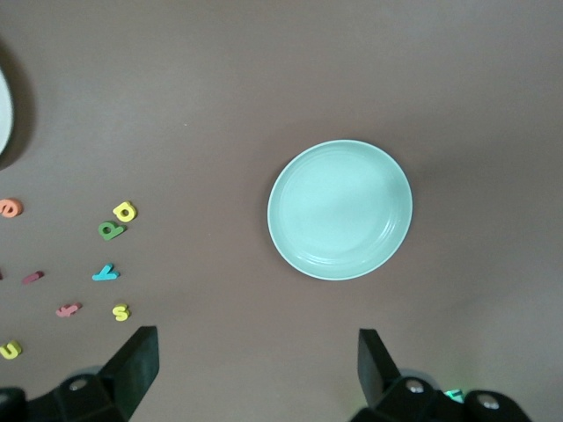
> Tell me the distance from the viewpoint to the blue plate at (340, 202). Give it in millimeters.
476 millimeters
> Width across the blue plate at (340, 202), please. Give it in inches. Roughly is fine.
8 inches
